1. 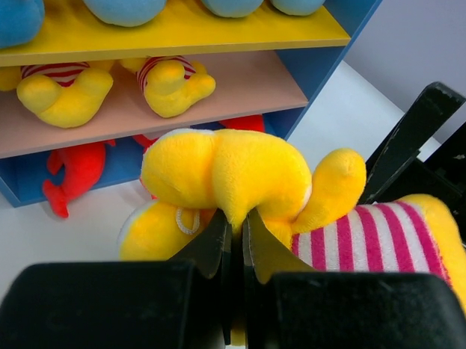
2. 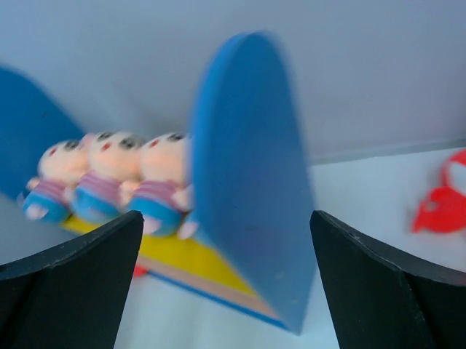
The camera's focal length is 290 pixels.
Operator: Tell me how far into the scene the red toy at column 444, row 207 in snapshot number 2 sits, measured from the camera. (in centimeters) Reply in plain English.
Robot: Depth: 55.6 cm.
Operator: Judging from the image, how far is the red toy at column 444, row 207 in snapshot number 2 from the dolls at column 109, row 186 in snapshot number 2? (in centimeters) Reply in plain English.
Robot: About 62.9 cm, straight-line.
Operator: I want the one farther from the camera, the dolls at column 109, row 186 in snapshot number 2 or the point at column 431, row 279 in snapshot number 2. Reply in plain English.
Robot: The dolls at column 109, row 186 in snapshot number 2, it's more distant.
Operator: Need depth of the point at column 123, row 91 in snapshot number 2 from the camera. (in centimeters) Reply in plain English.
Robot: Roughly 67.0 cm from the viewpoint.
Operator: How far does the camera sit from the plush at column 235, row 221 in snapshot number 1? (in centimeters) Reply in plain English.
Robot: The camera is 11.5 cm from the plush at column 235, row 221 in snapshot number 1.
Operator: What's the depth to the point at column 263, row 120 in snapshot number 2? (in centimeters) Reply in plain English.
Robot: It's about 26.3 cm away.
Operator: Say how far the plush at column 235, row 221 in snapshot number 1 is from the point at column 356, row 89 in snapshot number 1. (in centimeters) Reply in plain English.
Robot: ~85.6 cm
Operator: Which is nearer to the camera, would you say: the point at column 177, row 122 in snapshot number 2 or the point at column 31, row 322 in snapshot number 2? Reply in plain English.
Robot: Looks like the point at column 31, row 322 in snapshot number 2.
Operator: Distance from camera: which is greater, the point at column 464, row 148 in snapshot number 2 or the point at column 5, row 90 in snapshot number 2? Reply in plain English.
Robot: I think the point at column 464, row 148 in snapshot number 2.
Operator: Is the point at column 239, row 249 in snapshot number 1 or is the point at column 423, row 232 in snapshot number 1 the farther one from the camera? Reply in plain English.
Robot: Looks like the point at column 423, row 232 in snapshot number 1.
